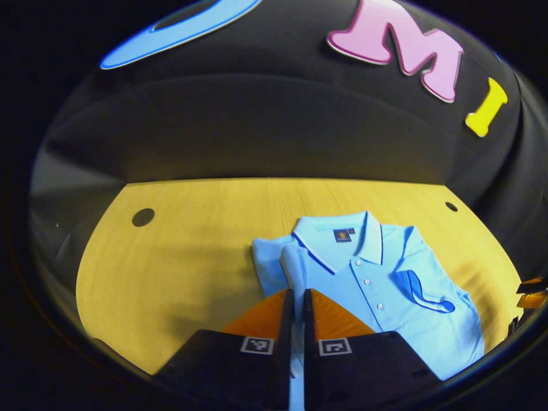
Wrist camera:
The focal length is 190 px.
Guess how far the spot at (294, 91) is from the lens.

0.255 metres

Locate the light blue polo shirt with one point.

(388, 279)

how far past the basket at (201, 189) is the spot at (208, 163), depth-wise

I'd need a view that shows the basket, and this one doesn't.

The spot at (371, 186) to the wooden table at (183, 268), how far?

0.467 metres

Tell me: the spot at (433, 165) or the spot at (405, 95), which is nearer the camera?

the spot at (405, 95)

